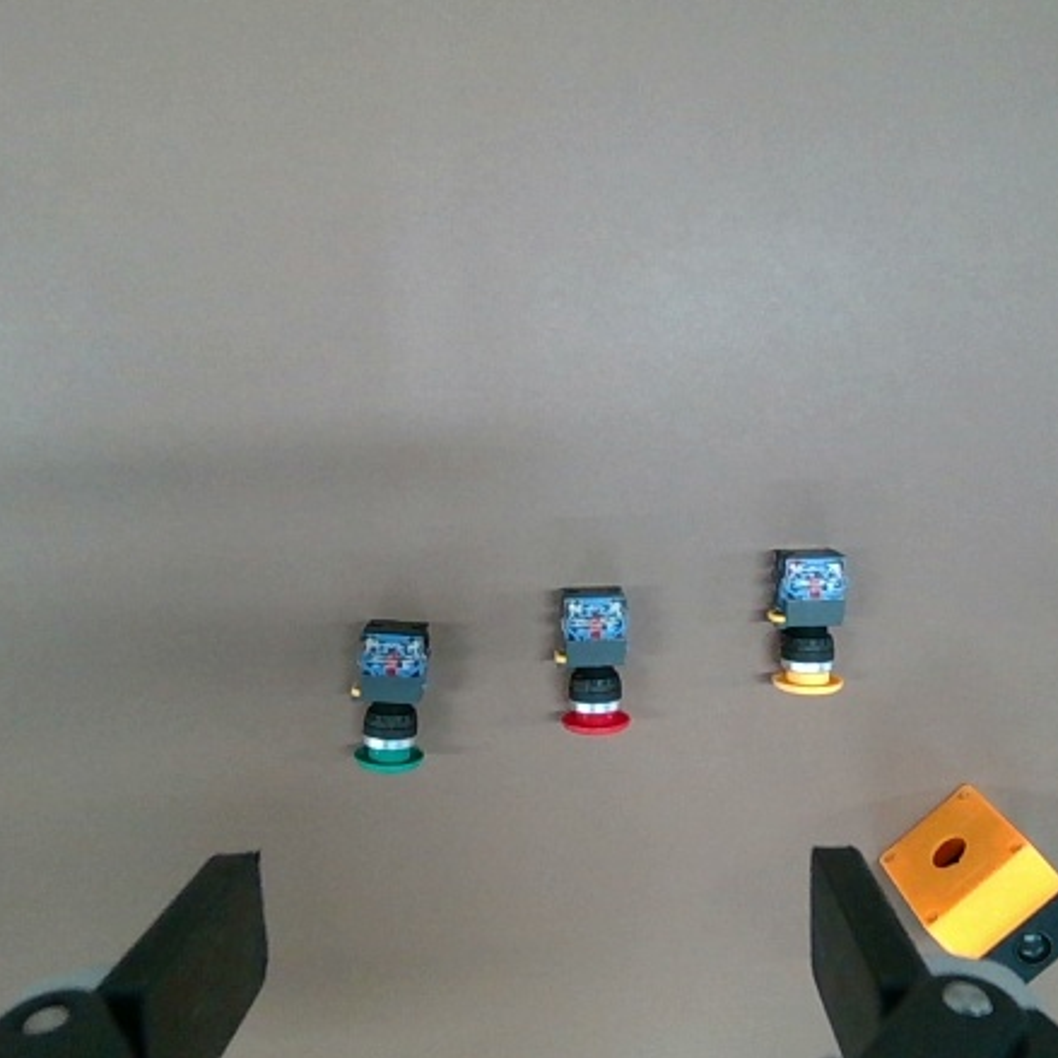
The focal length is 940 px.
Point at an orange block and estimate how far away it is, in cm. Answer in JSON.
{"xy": [965, 866], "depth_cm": 50.3}
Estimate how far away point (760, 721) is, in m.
0.540
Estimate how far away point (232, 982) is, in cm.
13.9
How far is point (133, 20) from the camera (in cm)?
45.7
